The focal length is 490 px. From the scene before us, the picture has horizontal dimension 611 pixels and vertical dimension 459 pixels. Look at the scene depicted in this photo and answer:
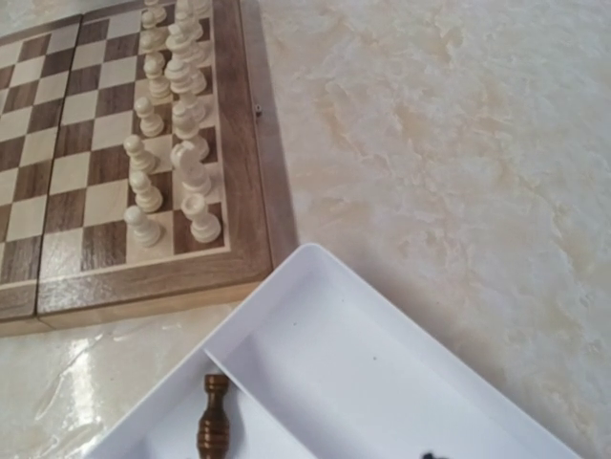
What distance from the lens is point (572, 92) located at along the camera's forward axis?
345 millimetres

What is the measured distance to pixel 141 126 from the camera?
1.053 feet

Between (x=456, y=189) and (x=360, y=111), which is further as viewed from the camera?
(x=360, y=111)

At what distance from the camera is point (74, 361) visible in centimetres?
27.5

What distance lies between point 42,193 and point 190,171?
0.382 ft

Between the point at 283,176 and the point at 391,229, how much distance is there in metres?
0.081

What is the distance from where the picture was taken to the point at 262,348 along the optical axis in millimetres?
269

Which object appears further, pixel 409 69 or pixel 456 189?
pixel 409 69

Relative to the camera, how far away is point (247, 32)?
403 millimetres

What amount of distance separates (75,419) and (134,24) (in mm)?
313

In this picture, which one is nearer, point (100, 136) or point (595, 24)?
point (100, 136)

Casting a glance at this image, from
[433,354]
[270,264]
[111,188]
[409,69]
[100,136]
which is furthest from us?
[409,69]

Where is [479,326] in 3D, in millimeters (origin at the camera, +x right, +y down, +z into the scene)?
(102, 55, 267)

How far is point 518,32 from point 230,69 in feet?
0.810

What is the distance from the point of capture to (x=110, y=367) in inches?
10.71

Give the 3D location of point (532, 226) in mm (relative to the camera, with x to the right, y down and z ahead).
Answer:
(148, -2, 294)

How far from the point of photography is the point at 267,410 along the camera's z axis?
250mm

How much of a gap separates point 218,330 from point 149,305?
53 millimetres

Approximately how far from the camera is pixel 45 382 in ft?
0.885

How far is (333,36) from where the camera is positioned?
1.285ft

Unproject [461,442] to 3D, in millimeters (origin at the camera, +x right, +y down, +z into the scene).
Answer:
(84, 111, 236)

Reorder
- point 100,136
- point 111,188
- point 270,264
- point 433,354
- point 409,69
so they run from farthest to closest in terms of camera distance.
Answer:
point 409,69, point 100,136, point 111,188, point 270,264, point 433,354

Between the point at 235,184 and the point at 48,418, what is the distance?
182 mm
